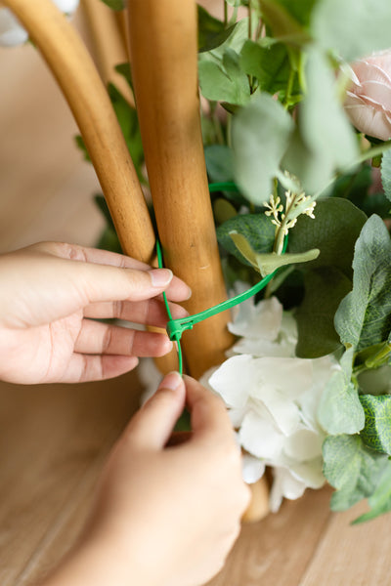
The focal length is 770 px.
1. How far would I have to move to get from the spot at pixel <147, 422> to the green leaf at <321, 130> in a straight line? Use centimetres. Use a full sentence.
A straight line from the spot at pixel <147, 422> to the green leaf at <321, 130> would be 19.3 cm long.
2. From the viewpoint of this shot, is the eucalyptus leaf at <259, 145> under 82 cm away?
yes
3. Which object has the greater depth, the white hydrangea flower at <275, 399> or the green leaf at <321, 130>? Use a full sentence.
Looking at the white hydrangea flower at <275, 399> and the green leaf at <321, 130>, the one further back is the white hydrangea flower.
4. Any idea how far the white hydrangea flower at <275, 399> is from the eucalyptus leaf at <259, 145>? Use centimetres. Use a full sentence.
Between the white hydrangea flower at <275, 399> and the eucalyptus leaf at <259, 145>, the distance is 20.7 cm.
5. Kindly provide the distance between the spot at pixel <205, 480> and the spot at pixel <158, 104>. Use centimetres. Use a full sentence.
Measured in 3D, the distance from the spot at pixel <205, 480> to the spot at pixel <158, 104> is 20.2 cm.
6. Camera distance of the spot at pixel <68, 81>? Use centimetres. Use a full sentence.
The spot at pixel <68, 81> appears at a camera distance of 40.4 cm.
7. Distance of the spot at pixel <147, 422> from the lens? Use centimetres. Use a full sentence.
The scene depth at the spot at pixel <147, 422> is 43.1 cm.
